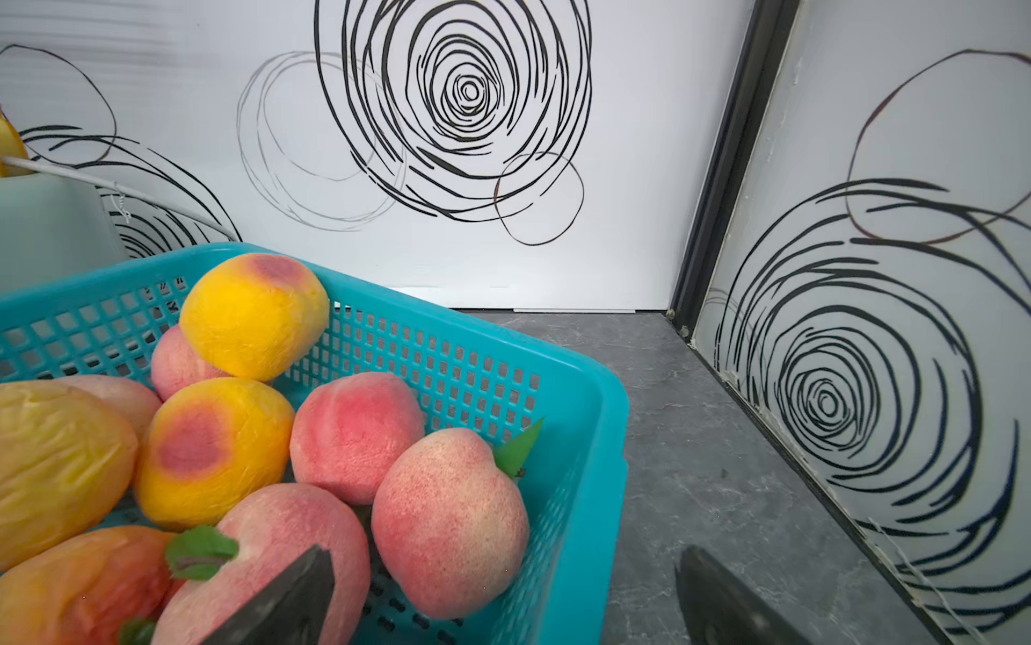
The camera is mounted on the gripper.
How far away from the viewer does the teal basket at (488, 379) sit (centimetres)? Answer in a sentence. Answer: The camera sees the teal basket at (488, 379) at a depth of 23.3 cm.
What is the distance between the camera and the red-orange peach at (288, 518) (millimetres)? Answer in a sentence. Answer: The estimated depth of the red-orange peach at (288, 518) from the camera is 156 mm.
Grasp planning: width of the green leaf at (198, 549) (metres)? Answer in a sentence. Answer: The true width of the green leaf at (198, 549) is 0.028 m.
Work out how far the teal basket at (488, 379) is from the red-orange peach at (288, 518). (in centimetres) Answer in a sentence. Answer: Measured point to point, the teal basket at (488, 379) and the red-orange peach at (288, 518) are 12.2 cm apart.
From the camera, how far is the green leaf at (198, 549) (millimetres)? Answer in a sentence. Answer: The estimated depth of the green leaf at (198, 549) from the camera is 153 mm.
